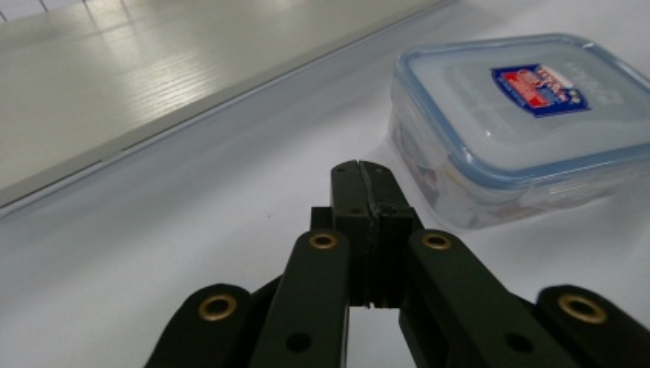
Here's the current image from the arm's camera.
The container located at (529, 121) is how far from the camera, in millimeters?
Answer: Somewhere near 139 mm.
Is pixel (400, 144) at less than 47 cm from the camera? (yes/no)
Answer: Yes.
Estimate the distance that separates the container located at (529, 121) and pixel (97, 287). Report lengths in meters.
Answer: Roughly 0.197 m in a straight line.
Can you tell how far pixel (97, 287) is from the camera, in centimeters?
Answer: The camera is 14.2 cm from pixel (97, 287).
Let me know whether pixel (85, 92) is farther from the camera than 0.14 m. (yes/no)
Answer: Yes.
